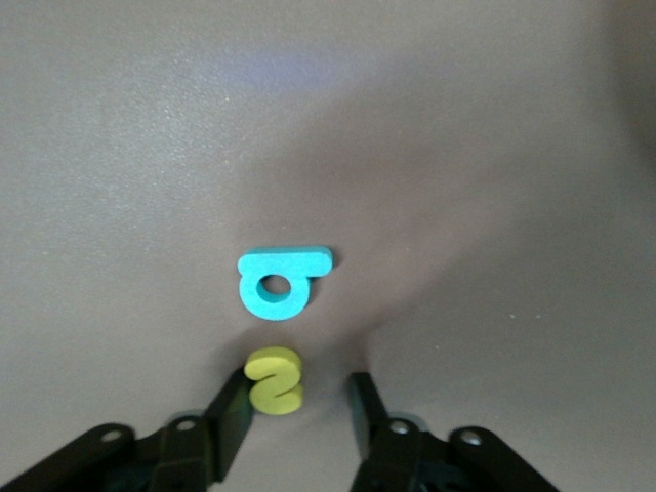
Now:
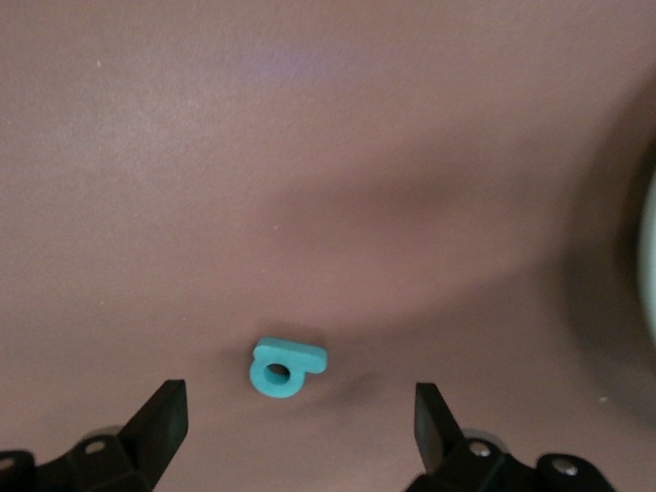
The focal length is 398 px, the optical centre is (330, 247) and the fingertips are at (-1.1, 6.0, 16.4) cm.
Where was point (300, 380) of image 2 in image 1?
[305, 290]
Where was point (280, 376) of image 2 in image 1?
[279, 293]
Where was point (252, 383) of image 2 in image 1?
[246, 306]
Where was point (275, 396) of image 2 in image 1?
[276, 318]
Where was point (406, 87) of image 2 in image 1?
out of view
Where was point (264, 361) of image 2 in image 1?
[255, 274]
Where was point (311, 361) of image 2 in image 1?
[312, 261]
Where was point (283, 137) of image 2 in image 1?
out of view
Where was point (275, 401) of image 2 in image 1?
[276, 324]
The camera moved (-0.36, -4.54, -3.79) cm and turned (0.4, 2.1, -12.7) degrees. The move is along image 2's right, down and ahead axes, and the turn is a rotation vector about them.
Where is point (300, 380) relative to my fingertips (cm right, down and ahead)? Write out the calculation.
In image 1: (305, 290)
Lens distortion: small
With the camera's turn undone = (305, 290) rotated by (-0.4, -2.1, 12.7) degrees = (281, 285)
Shift in y = 285 - 380 = -95 px
Pixels from centre = 285 - 247 = 38 px
Depth = (focal length · move down - pixels from centre · move ahead) / shift = (398 · (-4.54) - 38 · (-3.79)) / (-95) = (-1806.92 - (-144.02)) / (-95) = -1662.9 / (-95) = 17.5 cm
Right of the camera = (x - centre x) · depth / focal length = (300 - 330) · 17.5 / 398 = -1.3 cm
Down from the camera = (y - centre y) · depth / focal length = (380 - 247) · 17.5 / 398 = 5.8 cm
Offset = (right, down, depth) - fingertips = (-1.3, 5.8, 17.5) - (-1.1, 6.0, 16.4) = (-0.2, -0.2, 1.1) cm
If I closed now, would that point be between the fingertips? maybe
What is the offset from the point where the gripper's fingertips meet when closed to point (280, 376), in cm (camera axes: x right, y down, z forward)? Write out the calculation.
In image 1: (279, 293)
Lens distortion: small
With the camera's turn undone = (279, 293) rotated by (-0.4, -2.1, 12.7) degrees = (255, 282)
Shift in y = 282 - 376 = -94 px
Pixels from centre = 282 - 247 = 35 px
Depth = (focal length · move down - pixels from centre · move ahead) / shift = (398 · (-4.54) - 35 · (-3.79)) / (-94) = (-1806.92 - (-132.65)) / (-94) = -1674.27 / (-94) = 17.8 cm
Right of the camera = (x - centre x) · depth / focal length = (280 - 330) · 17.8 / 398 = -2.2 cm
Down from the camera = (y - centre y) · depth / focal length = (376 - 247) · 17.8 / 398 = 5.8 cm
Offset = (right, down, depth) - fingertips = (-2.2, 5.8, 17.8) - (-1.1, 6.0, 16.4) = (-1.1, -0.2, 1.4) cm
If I closed now, would that point be between the fingertips? no
